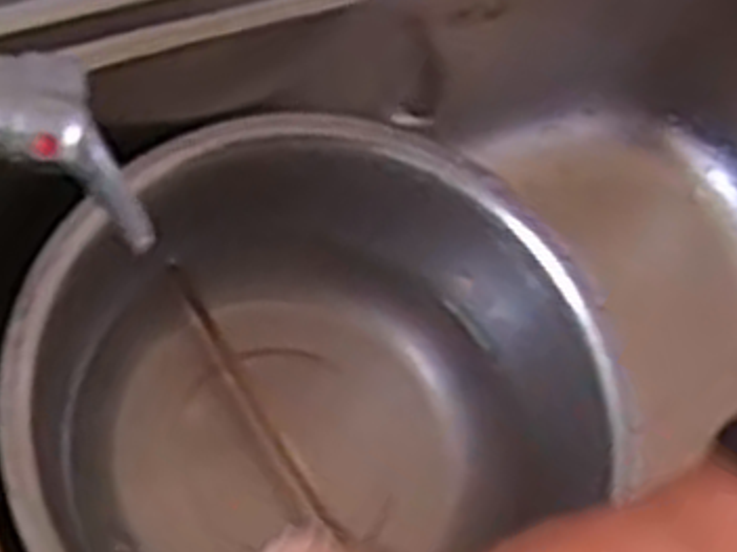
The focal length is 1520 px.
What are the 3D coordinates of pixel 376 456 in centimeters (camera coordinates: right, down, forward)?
(0.3, 8.9, 75.7)

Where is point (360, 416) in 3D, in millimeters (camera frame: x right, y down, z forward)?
(-5, 70, 763)

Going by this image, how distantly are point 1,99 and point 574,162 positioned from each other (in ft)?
1.277

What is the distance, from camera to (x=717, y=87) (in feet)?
2.775

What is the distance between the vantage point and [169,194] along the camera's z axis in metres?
0.729

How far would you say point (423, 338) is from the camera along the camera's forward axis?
774 millimetres

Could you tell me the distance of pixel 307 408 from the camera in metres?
0.761

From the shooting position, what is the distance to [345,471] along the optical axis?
754 mm

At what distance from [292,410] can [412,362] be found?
64 mm

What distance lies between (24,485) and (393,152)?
0.765 ft

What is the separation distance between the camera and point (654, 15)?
830mm

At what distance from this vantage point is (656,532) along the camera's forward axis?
346 mm

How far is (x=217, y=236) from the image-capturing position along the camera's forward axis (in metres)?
0.756

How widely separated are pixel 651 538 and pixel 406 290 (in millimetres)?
441

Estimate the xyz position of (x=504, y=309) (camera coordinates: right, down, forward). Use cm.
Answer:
(6.4, 1.6, 75.6)

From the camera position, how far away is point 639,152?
84.8 centimetres

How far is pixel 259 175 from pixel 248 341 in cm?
8.8

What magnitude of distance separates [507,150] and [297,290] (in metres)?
0.153
